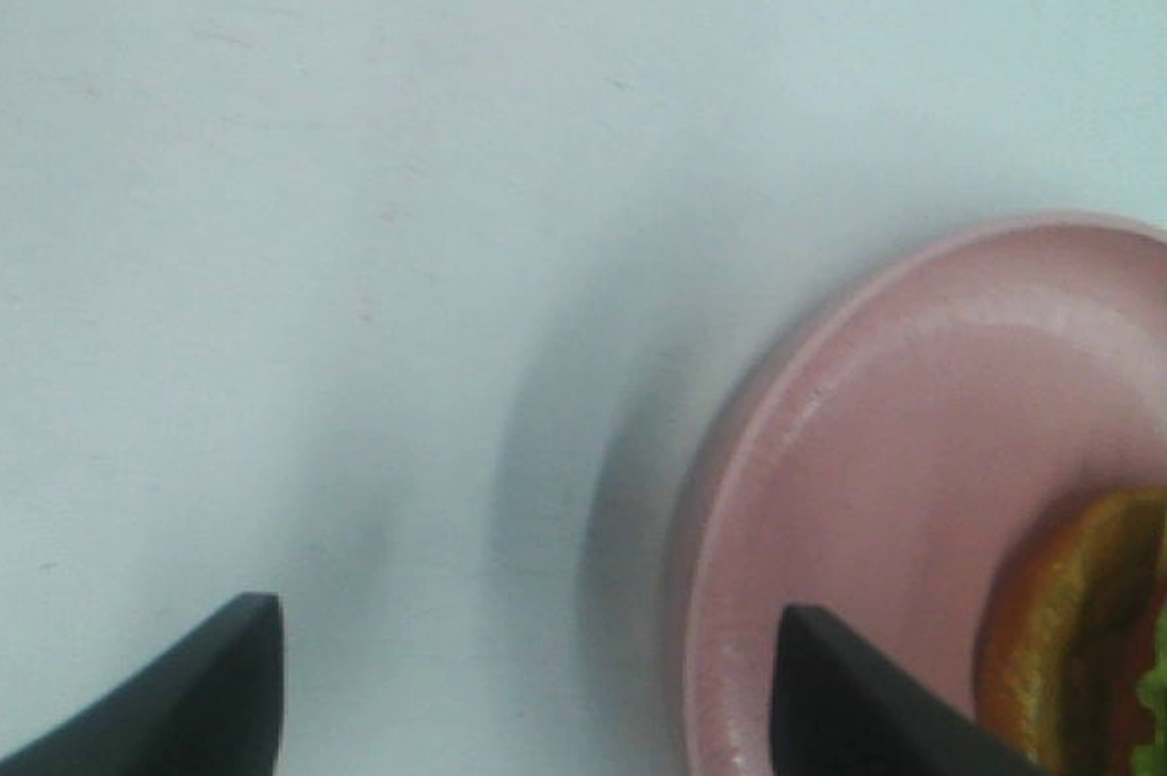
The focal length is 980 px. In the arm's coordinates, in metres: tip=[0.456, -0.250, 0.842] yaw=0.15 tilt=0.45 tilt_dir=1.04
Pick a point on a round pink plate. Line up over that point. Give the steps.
Round pink plate: pixel (834, 508)
Spot straight below the gripper: (406, 557)
Offset right in the image ≈ 0.097 m
Offset up in the image ≈ 0.009 m
Image right, in the arm's axes = (cos(yaw), sin(yaw)) = (cos(0.15), sin(0.15)) = (0.989, 0.149)
Image up, in the arm's axes = (-sin(yaw), cos(yaw)) = (-0.149, 0.989)
Move = offset right × image right + offset up × image up = 0.097 × (0.989, 0.149) + 0.009 × (-0.149, 0.989) = (0.095, 0.023) m
Goal = tip + move = (0.456, -0.250) + (0.095, 0.023) = (0.551, -0.227) m
Length of the move = √(0.095² + 0.023²) = 0.098 m
Lined up before the move (within 0.02 m)? 0.098 ≥ 0.02, so no
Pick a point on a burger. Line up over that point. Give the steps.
Burger: pixel (1073, 635)
Spot straight below the gripper: (406, 557)
Offset right in the image ≈ 0.150 m
Offset up in the image ≈ -0.021 m
Image right, in the arm's axes = (cos(yaw), sin(yaw)) = (cos(0.15), sin(0.15)) = (0.989, 0.149)
Image up, in the arm's axes = (-sin(yaw), cos(yaw)) = (-0.149, 0.989)
Move = offset right × image right + offset up × image up = 0.150 × (0.989, 0.149) + (-0.021) × (-0.149, 0.989) = (0.151, 0.002) m
Goal = tip + move = (0.456, -0.250) + (0.151, 0.002) = (0.607, -0.248) m
Length of the move = √(0.151² + 0.002²) = 0.151 m
Lined up before the move (within 0.02 m)? 0.151 ≥ 0.02, so no
